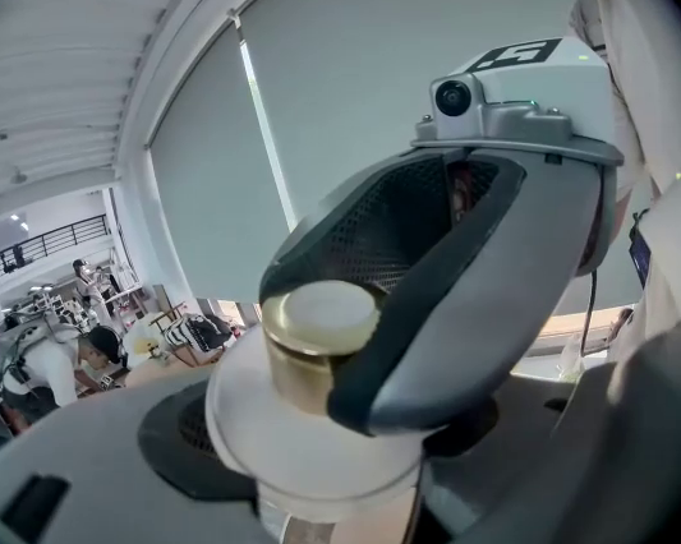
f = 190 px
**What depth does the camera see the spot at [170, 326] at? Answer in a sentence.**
The z-distance from the camera to the spot at [170, 326] is 110.1 cm.

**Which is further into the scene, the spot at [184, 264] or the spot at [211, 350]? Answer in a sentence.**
Of the pair the spot at [184, 264] and the spot at [211, 350], the one farther out is the spot at [184, 264].

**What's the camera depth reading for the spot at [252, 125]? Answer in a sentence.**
From where the picture was taken, the spot at [252, 125] is about 77.2 cm away.

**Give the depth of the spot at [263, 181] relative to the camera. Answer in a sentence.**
From the viewpoint of this photo, the spot at [263, 181] is 87.3 cm away.

